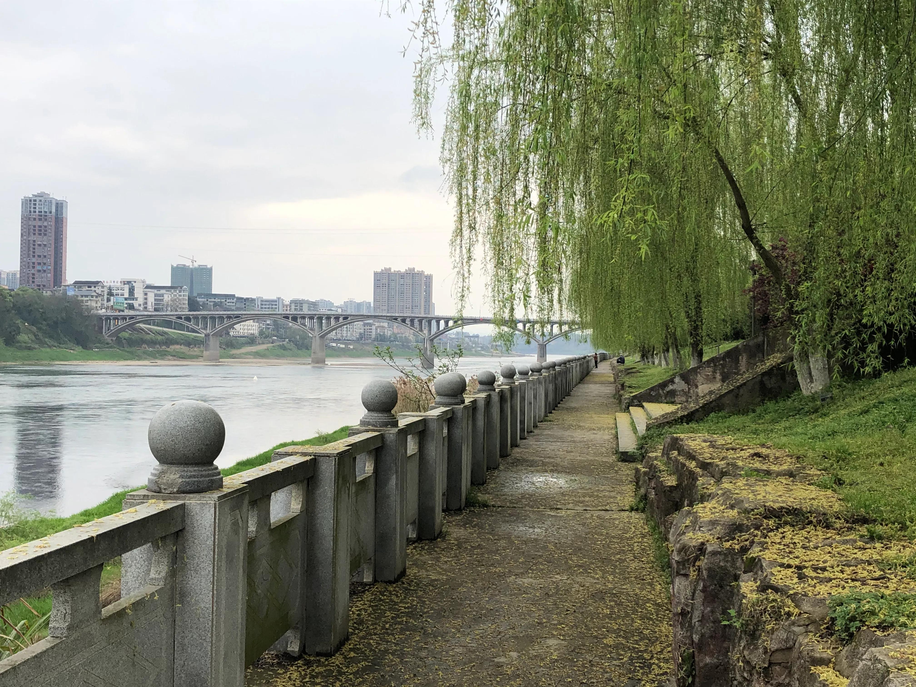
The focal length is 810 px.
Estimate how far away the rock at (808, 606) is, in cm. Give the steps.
Edges: (793, 602), (827, 603)
Actual size ~ 12.0 cm
Apparent size = sqrt((827 - 793)**2 + (603 - 602)**2) = 34 px
Distance from the camera = focal length * actual size / apparent size = 810 * 12.0 / 34 = 285.9 cm
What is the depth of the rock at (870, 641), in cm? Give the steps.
Edges: (835, 669), (908, 632)
Actual size ~ 25.1 cm
Apparent size = sqrt((908 - 835)**2 + (669 - 632)**2) = 82 px
Distance from the camera = focal length * actual size / apparent size = 810 * 25.1 / 82 = 247.9 cm
